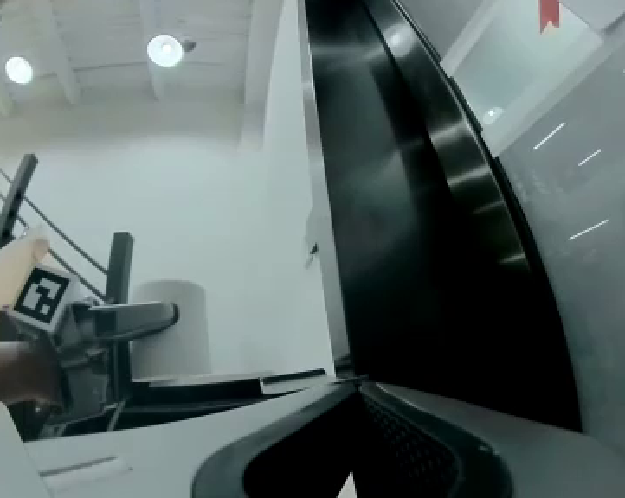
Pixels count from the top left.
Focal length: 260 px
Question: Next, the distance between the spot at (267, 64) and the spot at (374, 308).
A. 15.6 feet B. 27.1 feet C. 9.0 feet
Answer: A.

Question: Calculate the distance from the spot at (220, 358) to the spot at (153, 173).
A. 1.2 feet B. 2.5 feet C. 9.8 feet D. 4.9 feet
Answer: C.

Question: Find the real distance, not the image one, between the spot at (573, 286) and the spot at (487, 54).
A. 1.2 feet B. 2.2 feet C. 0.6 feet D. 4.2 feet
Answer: A.

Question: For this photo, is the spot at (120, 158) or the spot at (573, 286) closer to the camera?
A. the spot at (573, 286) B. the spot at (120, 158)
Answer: A.

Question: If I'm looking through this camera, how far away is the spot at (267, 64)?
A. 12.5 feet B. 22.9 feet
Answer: A.

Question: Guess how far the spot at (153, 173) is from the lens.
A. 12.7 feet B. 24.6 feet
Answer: A.

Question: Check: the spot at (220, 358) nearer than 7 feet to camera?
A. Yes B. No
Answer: B.

